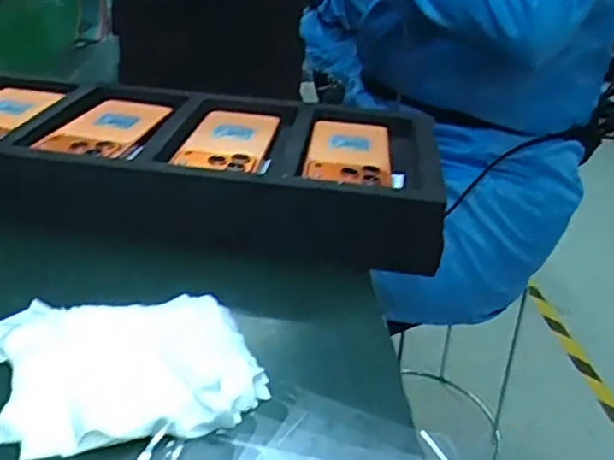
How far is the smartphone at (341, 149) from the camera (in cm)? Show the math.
Edges: (302, 168), (391, 168)
Actual size parallel to the image plane ≈ 8.3 cm
Size in pixels = 391 - 302 = 89 px
Focal length ≈ 650 px
Distance = focal length × actual size / size in pixels = 650 × 8.3 / 89 = 60.6 cm
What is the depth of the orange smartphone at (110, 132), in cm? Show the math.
Edges: (31, 147), (172, 109)
Actual size parallel to the image plane ≈ 14.0 cm
Size in pixels = √((172 - 31)² + (147 - 109)²) = 146 px
Distance = focal length × actual size / size in pixels = 650 × 14.0 / 146 = 62.3 cm
